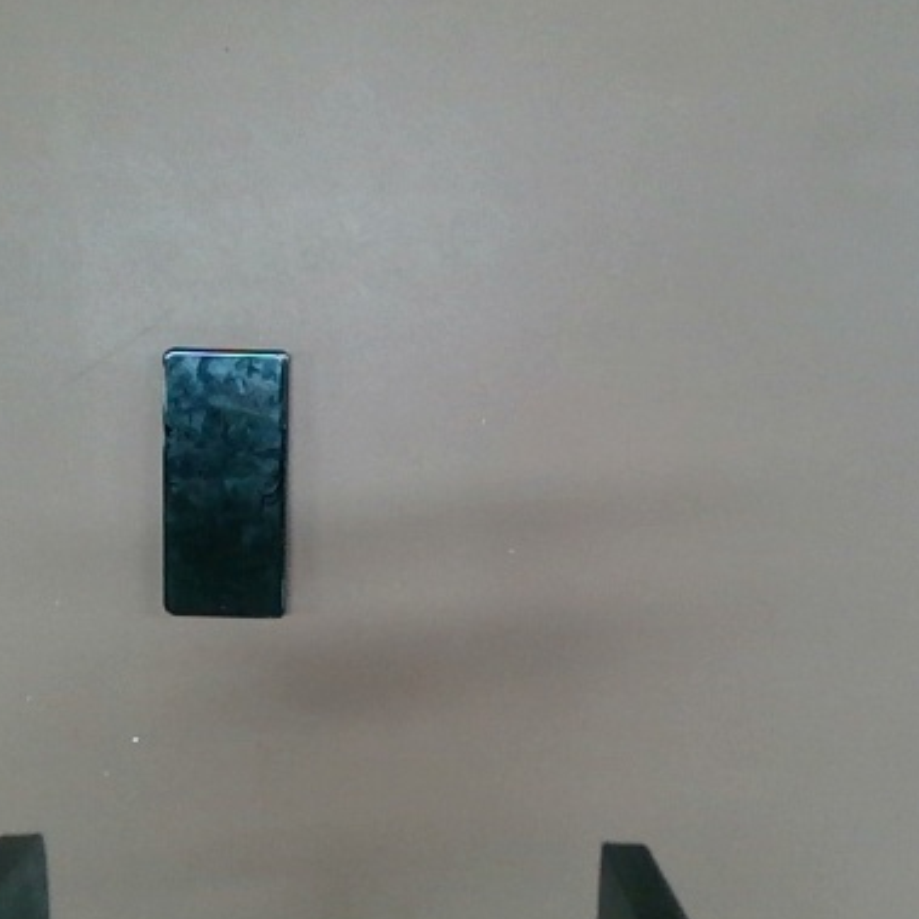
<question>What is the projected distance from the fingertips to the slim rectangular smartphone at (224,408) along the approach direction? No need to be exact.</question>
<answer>Looks like 0.39 metres.</answer>
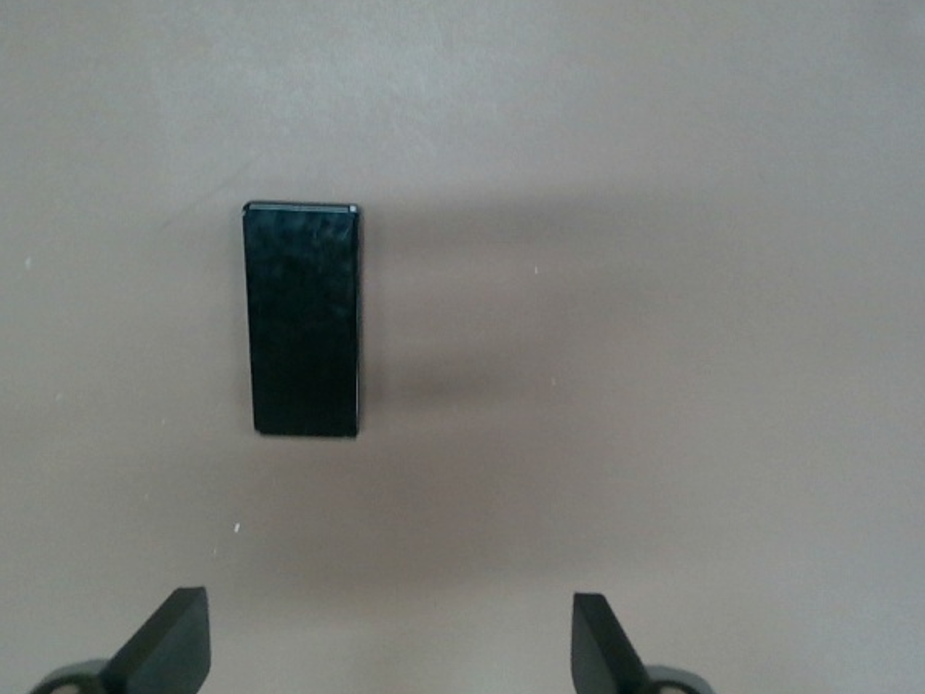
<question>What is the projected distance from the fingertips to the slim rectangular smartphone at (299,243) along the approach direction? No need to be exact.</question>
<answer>Looks like 0.23 metres.</answer>
